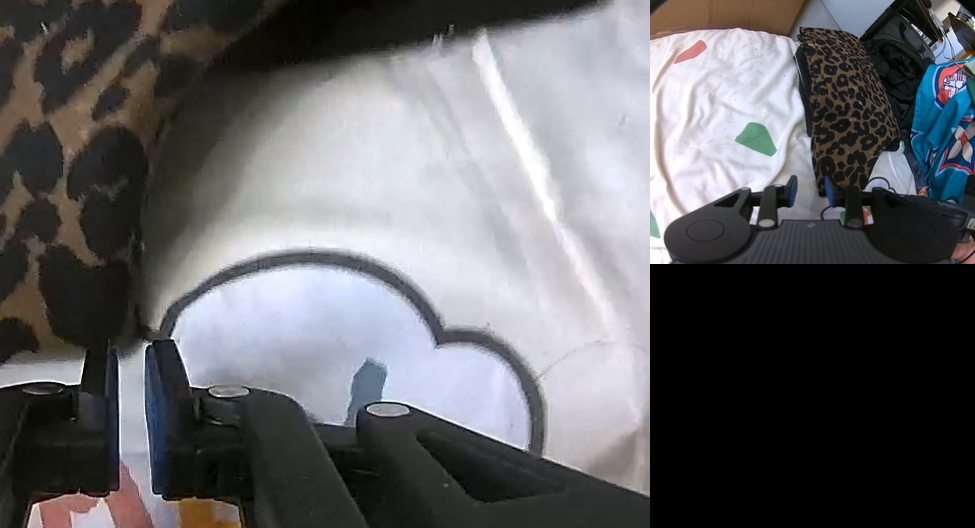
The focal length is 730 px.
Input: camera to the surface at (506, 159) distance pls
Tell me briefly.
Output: Its depth is about 18.7 centimetres.
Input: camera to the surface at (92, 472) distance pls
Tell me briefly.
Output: Its depth is about 9.3 centimetres.
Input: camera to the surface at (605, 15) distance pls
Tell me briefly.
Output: Its depth is about 19.7 centimetres.
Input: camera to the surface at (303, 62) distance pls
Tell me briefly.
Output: Its depth is about 20.3 centimetres.
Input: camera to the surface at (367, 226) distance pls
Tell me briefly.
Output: Its depth is about 18.8 centimetres.
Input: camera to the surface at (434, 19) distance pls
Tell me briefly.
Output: Its depth is about 19.4 centimetres.
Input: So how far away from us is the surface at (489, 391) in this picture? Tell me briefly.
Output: Looks like 17.0 centimetres.
